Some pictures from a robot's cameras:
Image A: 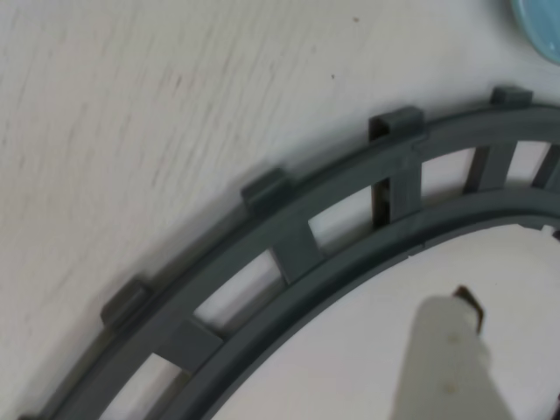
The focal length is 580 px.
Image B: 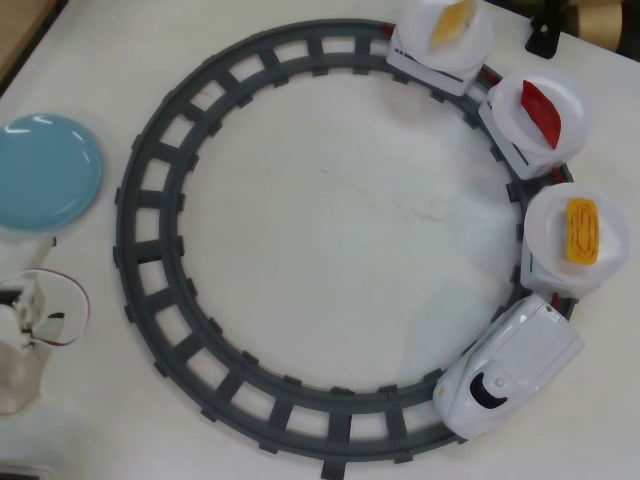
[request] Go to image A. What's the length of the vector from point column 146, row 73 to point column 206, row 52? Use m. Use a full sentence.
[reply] distance from point column 146, row 73 to point column 206, row 52 is roughly 0.012 metres
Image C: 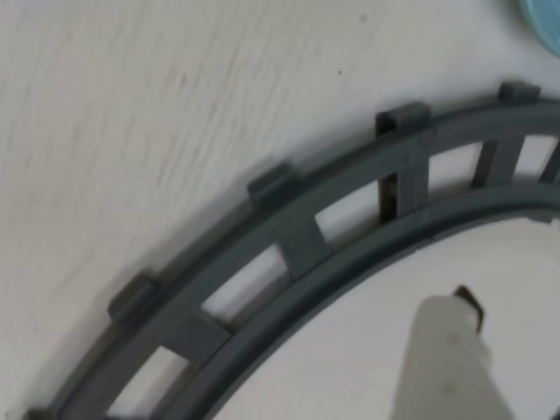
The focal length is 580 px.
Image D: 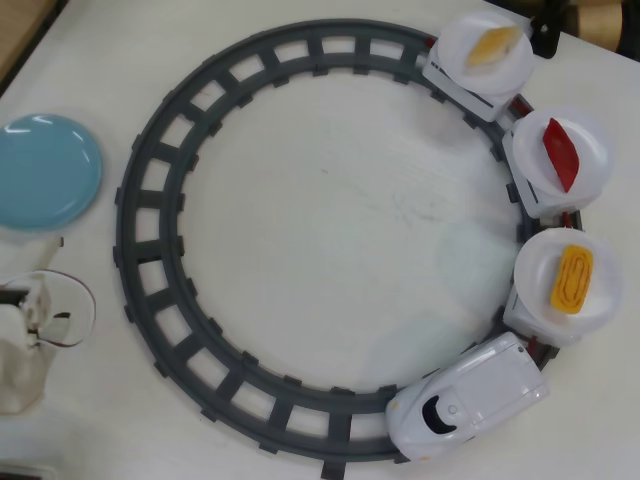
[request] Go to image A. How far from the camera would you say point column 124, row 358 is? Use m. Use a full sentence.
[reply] From the lens, point column 124, row 358 is about 0.125 metres away.
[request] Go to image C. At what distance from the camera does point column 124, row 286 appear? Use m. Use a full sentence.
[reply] In camera coordinates, point column 124, row 286 has a depth of 0.136 metres.
